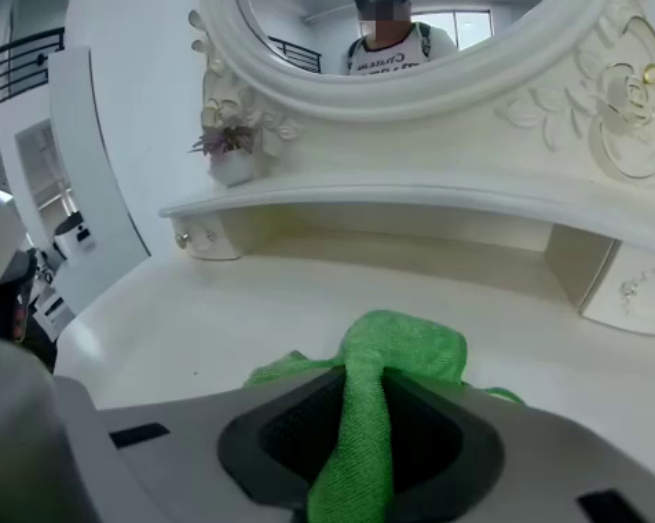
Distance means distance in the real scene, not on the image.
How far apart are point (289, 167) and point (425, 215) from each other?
20.3 cm

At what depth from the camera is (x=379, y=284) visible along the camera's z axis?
0.187 m

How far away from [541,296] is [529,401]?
4.04 inches

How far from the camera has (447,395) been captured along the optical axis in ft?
0.212

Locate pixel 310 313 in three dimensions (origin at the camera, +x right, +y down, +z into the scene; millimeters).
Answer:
(-15, 44, 176)

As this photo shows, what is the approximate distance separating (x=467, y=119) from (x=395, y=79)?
8.3 cm

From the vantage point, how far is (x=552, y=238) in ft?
0.481

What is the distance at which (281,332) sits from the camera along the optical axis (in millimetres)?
165

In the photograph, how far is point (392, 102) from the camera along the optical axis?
0.174 meters

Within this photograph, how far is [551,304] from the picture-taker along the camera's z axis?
0.363 ft

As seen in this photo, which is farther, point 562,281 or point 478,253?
point 478,253

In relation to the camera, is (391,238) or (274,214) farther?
(274,214)

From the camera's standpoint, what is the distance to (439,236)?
0.231 m

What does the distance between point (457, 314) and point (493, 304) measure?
3.4 centimetres

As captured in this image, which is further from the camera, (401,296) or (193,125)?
(193,125)

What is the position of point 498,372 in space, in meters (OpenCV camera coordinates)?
(0.101, 0.069, 0.090)

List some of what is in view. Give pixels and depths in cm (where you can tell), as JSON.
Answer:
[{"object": "cloth", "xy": [388, 355], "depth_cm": 10.3}, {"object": "tabletop", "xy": [589, 376]}]

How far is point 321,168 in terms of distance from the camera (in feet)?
0.883
